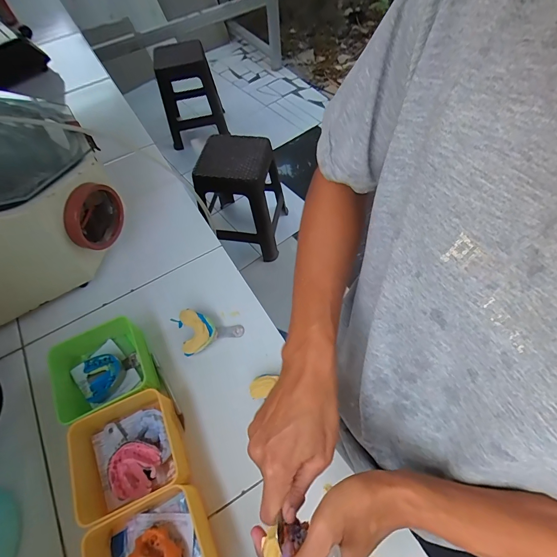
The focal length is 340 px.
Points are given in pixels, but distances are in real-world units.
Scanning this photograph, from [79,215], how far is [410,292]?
56.2cm

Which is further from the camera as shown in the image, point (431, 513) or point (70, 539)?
point (70, 539)

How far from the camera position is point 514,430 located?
0.209 m

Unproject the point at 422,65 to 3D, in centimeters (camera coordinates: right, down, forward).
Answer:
(9.4, -13.9, 22.1)

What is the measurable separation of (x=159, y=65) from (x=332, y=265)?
207.0cm

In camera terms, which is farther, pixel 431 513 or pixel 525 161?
pixel 431 513

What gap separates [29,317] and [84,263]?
143 mm

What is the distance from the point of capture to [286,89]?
2283mm

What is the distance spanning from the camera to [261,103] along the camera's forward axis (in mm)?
2222

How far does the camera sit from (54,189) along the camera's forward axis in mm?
543

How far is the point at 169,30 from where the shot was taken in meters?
1.998

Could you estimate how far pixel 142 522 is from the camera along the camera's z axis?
440mm

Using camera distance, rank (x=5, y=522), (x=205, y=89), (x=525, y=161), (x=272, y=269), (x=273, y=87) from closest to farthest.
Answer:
(x=525, y=161) → (x=5, y=522) → (x=272, y=269) → (x=205, y=89) → (x=273, y=87)

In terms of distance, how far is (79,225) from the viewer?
585 mm

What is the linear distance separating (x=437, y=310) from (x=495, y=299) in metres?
0.051

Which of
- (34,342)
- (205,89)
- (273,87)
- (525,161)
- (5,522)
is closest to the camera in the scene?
(525,161)

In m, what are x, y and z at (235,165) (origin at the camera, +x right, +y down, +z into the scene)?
(-0.168, -0.442, 1.332)

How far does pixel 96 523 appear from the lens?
1.334 ft

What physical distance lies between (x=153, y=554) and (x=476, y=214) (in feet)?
1.649

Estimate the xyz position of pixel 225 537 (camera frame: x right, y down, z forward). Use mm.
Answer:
(-69, 341, 446)

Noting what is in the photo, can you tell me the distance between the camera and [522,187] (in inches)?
6.51

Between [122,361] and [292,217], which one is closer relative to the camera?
[122,361]

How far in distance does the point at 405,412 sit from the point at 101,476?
16.75 inches
